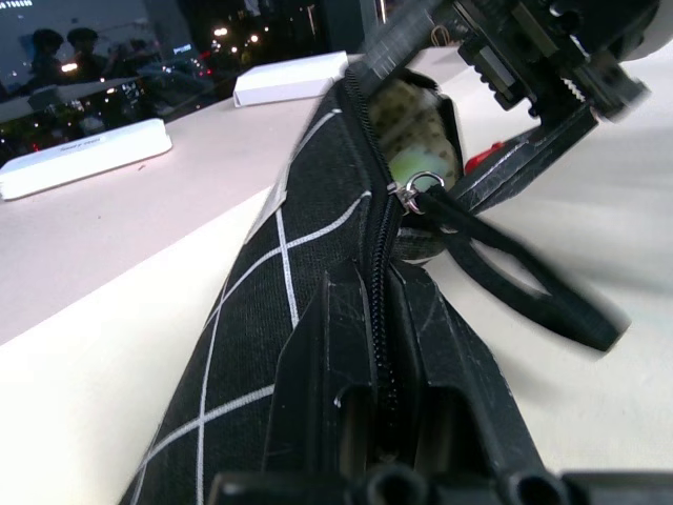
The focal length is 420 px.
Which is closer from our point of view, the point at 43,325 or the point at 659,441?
the point at 659,441

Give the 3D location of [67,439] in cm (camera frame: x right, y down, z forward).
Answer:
(-11.0, 7.6, 16.7)

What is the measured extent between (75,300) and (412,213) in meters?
0.24

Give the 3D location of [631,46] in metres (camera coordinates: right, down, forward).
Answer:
(0.098, -0.069, 0.133)

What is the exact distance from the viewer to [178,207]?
14.26 inches

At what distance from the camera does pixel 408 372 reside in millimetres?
65

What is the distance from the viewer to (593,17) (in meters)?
0.12

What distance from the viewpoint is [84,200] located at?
1.436ft

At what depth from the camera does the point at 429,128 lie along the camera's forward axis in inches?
6.24

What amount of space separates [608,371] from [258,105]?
0.62 metres

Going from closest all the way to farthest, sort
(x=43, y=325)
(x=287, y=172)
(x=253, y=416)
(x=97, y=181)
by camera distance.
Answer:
1. (x=253, y=416)
2. (x=287, y=172)
3. (x=43, y=325)
4. (x=97, y=181)

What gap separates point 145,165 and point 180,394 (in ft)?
1.48

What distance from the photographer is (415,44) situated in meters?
0.13

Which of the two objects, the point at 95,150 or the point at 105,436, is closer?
the point at 105,436

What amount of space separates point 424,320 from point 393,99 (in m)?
0.11

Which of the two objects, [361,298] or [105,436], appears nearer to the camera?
[361,298]

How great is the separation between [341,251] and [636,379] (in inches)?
4.69

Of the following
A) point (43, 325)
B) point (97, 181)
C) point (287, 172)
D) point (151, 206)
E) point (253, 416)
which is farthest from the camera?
point (97, 181)

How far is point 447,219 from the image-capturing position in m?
0.12

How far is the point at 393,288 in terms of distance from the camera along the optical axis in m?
0.08

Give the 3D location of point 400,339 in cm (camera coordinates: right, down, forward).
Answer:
(1.1, 1.4, 7.0)

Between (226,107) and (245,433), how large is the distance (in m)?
0.69

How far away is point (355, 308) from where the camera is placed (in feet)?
0.24
